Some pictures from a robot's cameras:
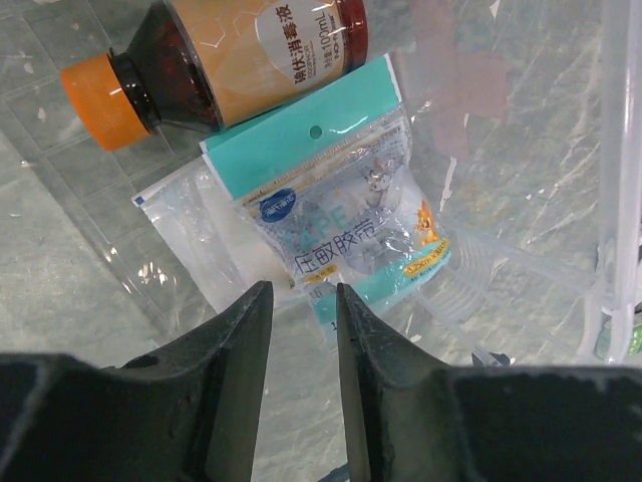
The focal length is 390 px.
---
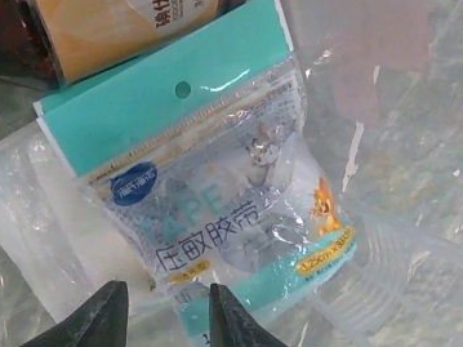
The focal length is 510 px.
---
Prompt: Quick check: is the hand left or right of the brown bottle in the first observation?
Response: right

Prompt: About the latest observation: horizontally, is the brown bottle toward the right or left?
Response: left

